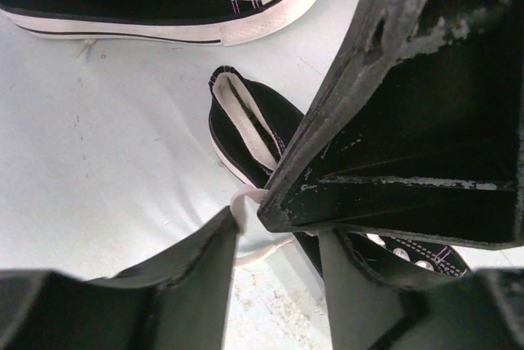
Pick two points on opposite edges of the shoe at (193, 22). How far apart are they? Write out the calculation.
Actual size ~ 21.3 cm
Edge pixels: (14, 22), (290, 22)
Apparent size = 290 - 14 = 276 px
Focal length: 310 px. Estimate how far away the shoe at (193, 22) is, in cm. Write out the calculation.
Depth = focal length * actual size / apparent size = 310 * 21.3 / 276 = 23.9 cm
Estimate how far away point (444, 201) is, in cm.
8.9
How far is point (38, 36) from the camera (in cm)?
25.3
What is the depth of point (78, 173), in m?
0.235
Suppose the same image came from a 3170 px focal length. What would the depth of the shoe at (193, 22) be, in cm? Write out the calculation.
Depth = focal length * actual size / apparent size = 3170 * 21.3 / 276 = 244.6 cm
